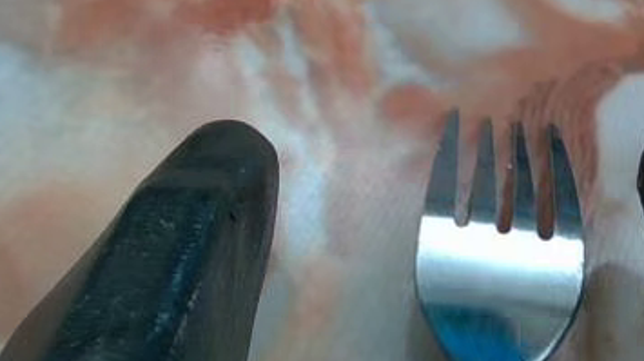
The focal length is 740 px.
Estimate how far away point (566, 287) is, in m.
0.111
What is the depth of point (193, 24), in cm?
16.0
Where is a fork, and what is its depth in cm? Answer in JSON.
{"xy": [499, 294], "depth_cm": 11.0}
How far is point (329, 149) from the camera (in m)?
0.137
